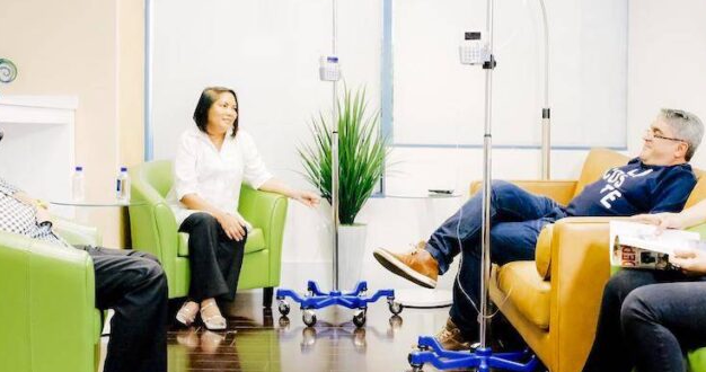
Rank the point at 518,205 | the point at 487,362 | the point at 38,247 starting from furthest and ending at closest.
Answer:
the point at 518,205
the point at 487,362
the point at 38,247

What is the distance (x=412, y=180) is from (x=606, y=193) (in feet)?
5.66

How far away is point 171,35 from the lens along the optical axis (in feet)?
16.6

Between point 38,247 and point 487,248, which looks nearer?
point 38,247

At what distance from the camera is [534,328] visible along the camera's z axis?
3.01 meters

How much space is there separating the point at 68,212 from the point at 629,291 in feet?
8.21

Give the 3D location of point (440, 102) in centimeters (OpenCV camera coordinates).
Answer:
(52, -50, 501)

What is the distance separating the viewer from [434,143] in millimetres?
5025

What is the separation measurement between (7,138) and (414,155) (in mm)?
2203

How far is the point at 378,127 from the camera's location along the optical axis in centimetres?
503

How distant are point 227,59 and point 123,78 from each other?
67 cm

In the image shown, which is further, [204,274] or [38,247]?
[204,274]

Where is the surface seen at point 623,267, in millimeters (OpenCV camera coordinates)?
(786, 238, 2430)

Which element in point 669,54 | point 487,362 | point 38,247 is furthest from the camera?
point 669,54

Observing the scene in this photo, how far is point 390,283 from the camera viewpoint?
5096 mm

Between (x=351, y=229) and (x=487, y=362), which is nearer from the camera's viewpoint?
(x=487, y=362)

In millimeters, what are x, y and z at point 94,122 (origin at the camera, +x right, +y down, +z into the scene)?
(-1364, -335, 4566)

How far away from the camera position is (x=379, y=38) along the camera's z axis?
503 centimetres

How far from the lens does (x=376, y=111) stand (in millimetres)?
5032

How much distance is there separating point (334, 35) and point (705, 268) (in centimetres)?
265

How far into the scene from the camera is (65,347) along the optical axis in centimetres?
232

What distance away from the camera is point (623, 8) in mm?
4964

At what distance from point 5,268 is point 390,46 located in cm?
315
